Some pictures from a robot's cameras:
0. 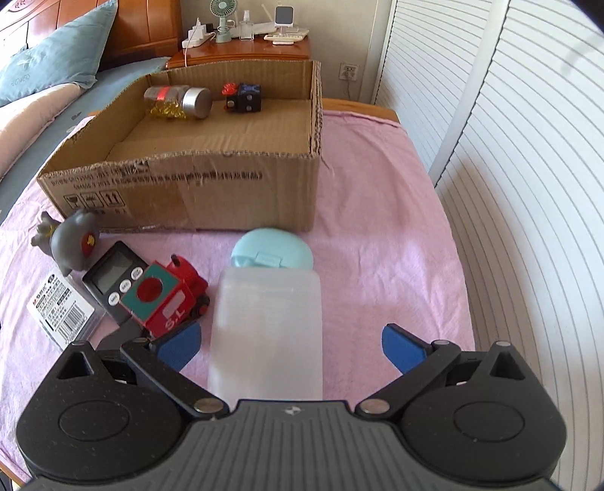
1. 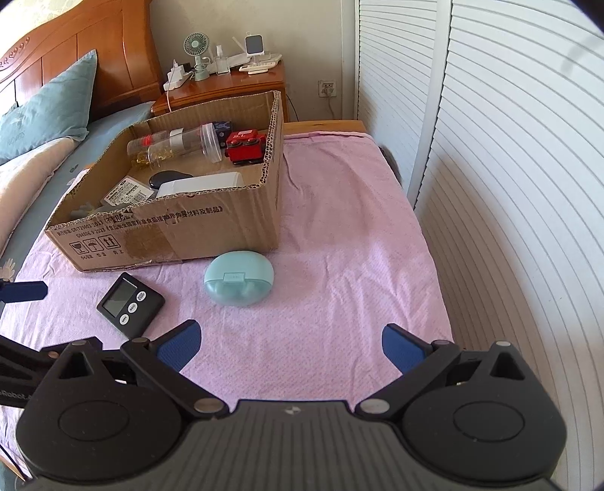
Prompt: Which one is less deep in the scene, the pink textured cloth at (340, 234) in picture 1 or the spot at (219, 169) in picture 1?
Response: pink textured cloth at (340, 234) in picture 1

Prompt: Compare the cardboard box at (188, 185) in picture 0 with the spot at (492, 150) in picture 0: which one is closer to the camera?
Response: cardboard box at (188, 185) in picture 0

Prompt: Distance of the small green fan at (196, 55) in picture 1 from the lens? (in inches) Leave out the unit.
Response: 32.9

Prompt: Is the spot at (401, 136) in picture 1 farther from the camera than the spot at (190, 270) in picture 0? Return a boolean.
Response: true

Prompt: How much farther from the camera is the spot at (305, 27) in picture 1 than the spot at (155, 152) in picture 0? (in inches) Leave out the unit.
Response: 25.2

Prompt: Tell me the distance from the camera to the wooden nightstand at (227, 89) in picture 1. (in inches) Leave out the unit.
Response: 31.0

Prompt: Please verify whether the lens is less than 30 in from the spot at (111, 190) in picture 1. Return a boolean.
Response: true

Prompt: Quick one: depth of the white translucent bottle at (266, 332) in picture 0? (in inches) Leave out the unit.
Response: 5.5

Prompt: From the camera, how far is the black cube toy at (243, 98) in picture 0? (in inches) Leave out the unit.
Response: 12.1

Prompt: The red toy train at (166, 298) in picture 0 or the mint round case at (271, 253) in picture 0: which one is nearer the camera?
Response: red toy train

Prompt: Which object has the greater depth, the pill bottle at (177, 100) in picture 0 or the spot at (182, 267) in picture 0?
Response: pill bottle at (177, 100) in picture 0

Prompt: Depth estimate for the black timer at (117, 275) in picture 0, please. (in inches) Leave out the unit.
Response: 7.7

